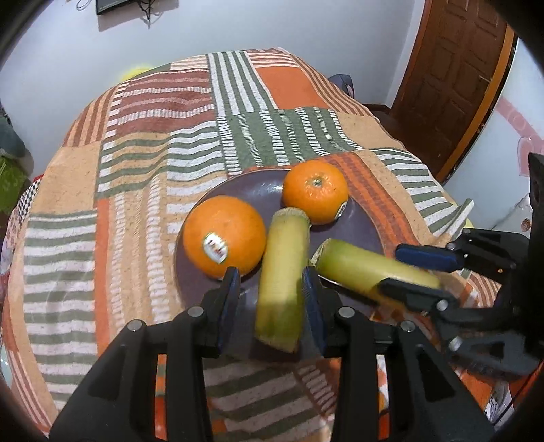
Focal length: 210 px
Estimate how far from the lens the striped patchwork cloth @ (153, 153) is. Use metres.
0.261

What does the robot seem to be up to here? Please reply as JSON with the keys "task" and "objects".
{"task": "picking up or placing fruit on a plate", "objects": ["orange fruits", "long yellow-green fruits", "plate"]}

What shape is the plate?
Round, like a circle.

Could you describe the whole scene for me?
A dark round plate holding two orange fruits and two long yellow-green ones sits on a striped patchwork cloth. Black robotic hands or grippers reach in from the bottom and the right. Pale walls and a brown wooden door can be seen in the background.

